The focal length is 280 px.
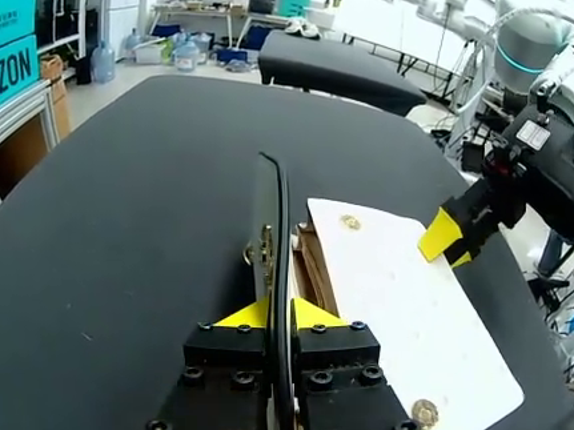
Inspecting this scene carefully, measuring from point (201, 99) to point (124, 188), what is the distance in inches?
12.26

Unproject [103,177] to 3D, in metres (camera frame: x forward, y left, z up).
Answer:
(0.292, 0.226, 0.043)

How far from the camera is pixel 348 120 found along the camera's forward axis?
22.29 inches

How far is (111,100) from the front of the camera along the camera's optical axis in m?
2.26

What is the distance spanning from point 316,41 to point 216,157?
5.265 ft

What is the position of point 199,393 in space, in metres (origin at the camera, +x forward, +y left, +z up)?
(0.063, 0.024, -0.049)

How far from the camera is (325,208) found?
0.739ft

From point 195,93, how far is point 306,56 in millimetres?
739

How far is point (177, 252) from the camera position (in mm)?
242

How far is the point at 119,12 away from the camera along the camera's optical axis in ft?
8.84

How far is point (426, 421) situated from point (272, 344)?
0.10 meters

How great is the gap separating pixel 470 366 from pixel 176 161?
14.83 inches

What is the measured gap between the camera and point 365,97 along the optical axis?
100.8cm

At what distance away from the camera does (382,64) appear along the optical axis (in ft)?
4.54

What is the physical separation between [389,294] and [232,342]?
124 millimetres

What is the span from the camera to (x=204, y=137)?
0.40 meters

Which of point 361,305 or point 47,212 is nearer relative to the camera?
point 361,305

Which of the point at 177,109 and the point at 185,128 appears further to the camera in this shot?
the point at 177,109

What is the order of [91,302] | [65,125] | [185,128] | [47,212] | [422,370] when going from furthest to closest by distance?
[65,125] → [185,128] → [47,212] → [91,302] → [422,370]

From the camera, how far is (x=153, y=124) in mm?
410

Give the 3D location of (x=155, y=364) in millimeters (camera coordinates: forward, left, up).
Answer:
(163, 92, -107)

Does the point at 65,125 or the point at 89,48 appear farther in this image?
the point at 89,48

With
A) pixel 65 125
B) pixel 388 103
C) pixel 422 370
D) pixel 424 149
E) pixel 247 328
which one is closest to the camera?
pixel 247 328
